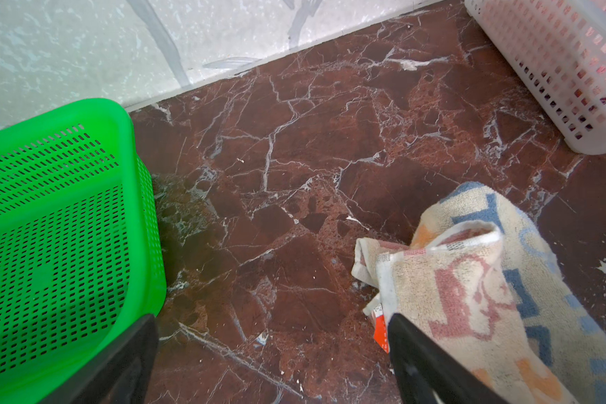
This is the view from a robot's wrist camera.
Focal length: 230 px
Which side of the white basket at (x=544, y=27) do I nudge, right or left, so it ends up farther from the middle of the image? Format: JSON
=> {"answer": "left"}
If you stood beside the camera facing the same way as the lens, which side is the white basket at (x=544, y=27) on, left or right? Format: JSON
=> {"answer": "right"}
